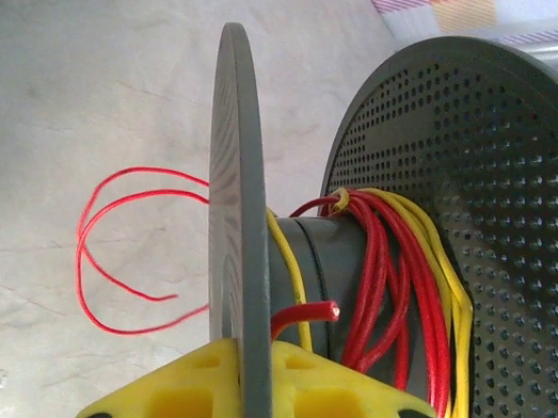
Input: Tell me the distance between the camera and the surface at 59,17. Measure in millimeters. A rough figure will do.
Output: 263 mm
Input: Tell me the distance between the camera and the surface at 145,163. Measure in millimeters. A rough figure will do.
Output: 336 mm
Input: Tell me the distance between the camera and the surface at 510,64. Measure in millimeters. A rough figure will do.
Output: 106 mm
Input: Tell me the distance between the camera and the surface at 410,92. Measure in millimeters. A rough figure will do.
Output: 150 mm
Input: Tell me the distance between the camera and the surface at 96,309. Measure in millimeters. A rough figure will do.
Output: 311 mm
